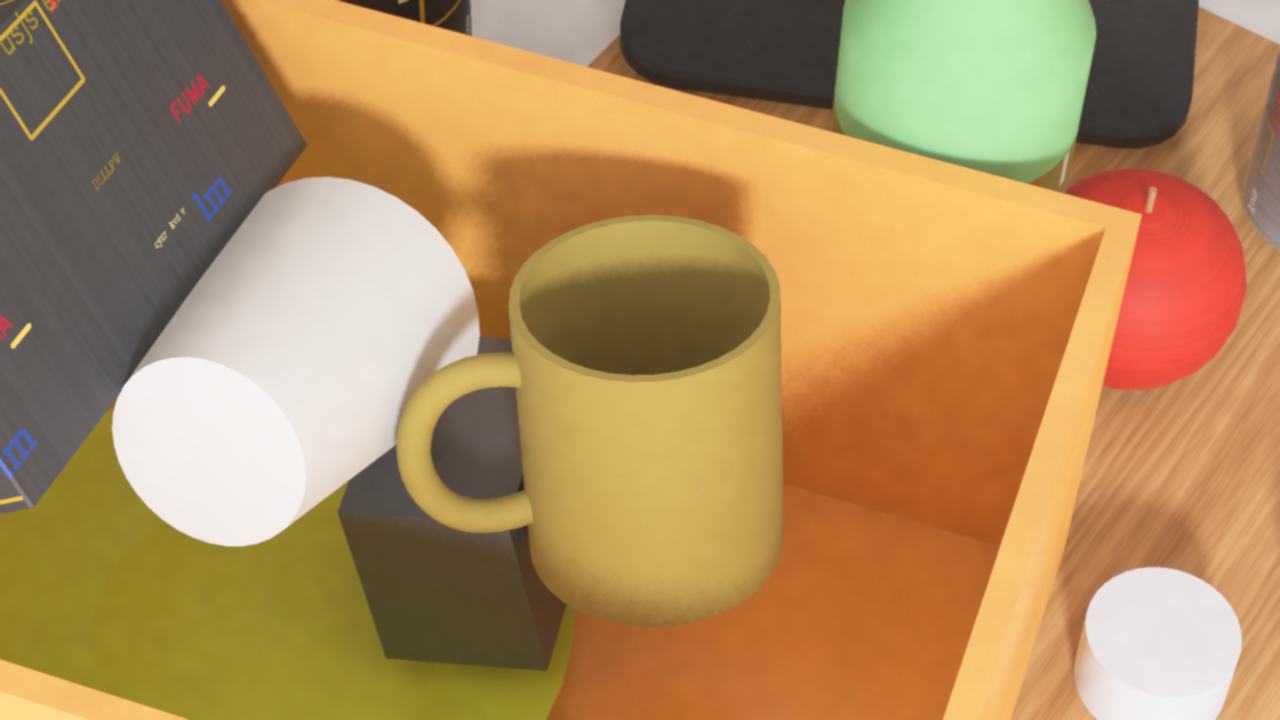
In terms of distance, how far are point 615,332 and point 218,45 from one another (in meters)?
0.146

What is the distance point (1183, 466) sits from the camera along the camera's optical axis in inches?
39.85

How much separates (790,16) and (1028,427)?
0.850 feet

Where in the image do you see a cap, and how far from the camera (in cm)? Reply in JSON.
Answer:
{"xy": [1157, 648], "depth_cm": 93.2}

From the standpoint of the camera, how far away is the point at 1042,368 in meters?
0.910

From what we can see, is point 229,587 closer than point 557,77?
No

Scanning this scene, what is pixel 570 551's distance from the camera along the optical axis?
0.851 meters

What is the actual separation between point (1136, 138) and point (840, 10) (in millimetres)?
125

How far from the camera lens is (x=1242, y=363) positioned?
1.041 metres

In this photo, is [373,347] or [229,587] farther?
[229,587]

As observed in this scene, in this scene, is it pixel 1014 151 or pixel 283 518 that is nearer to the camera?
pixel 283 518

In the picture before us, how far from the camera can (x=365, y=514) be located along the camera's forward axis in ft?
2.893

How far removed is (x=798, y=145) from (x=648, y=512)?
123 mm

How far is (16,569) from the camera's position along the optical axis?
3.140ft

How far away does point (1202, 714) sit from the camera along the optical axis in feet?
3.067

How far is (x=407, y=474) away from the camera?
0.843m

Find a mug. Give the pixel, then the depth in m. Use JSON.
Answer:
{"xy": [632, 451], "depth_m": 0.816}

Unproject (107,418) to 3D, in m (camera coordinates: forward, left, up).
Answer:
(0.993, 0.180, -0.020)

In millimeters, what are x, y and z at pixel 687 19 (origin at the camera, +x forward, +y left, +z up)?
(1129, -18, 131)
